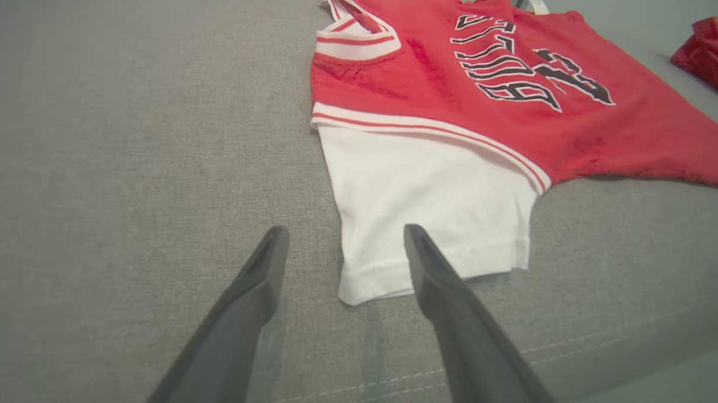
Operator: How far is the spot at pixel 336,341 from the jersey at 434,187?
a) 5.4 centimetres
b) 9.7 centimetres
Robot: b) 9.7 centimetres
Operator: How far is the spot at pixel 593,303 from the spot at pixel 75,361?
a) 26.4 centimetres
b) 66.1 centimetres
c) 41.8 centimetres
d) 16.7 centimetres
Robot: a) 26.4 centimetres
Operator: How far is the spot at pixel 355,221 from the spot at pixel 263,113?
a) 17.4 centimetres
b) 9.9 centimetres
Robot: b) 9.9 centimetres
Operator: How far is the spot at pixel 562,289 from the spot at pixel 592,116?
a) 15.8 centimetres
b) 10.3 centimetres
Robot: a) 15.8 centimetres
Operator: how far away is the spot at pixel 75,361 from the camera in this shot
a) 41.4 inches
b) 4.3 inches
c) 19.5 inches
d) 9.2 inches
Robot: b) 4.3 inches
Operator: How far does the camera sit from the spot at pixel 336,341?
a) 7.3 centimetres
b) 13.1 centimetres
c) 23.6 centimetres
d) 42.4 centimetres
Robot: b) 13.1 centimetres
